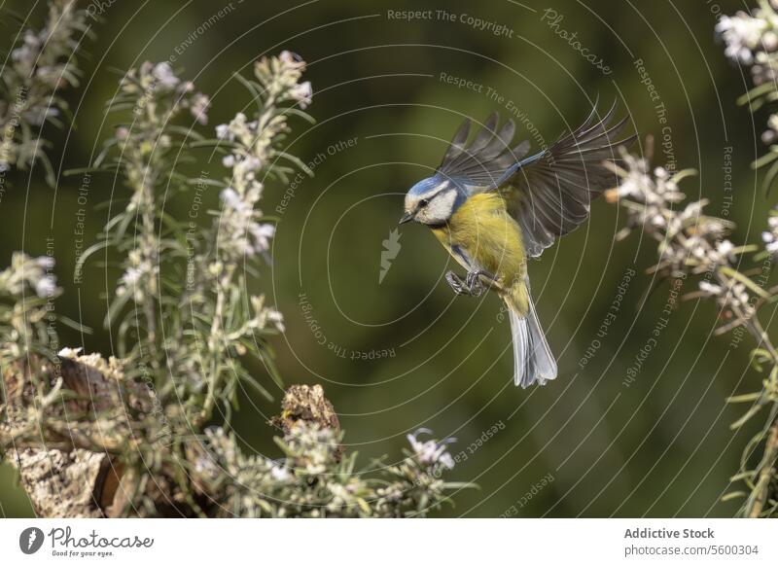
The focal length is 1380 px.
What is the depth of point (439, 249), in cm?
61.0
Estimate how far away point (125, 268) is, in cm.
54.8
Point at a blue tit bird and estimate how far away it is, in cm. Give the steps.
Position in the image: (514, 215)
Opposite edges: (514, 382), (594, 108)
Span in pixels = √((594 - 514)² + (382 - 108)²) = 285 px
Actual span ≈ 12.3 cm
Distance from the camera = focal length · actual span / span in pixels = 1380 · 12.3 / 285 = 59.6 cm
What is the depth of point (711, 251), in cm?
55.1
